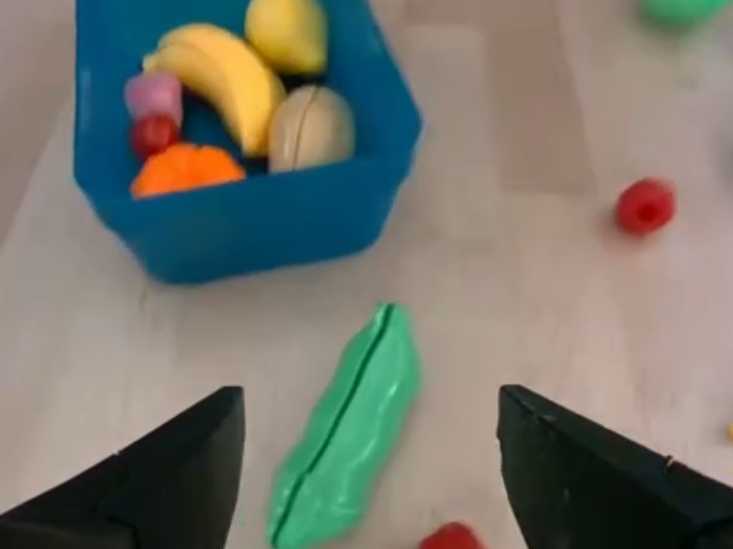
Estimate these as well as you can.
Q: Quick check: is the gripper on the right side of the banana near [222, 77]?
(A) No (B) Yes
A: B
Q: If the green pea pod near [345, 430] were picked up and set down at the banana near [222, 77], which way would it have moved across the image: left or right?
(A) right (B) left
A: B
Q: In the displayed image, does the green pea pod near [345, 430] lie down or up relative to the banana near [222, 77]?
(A) down (B) up
A: A
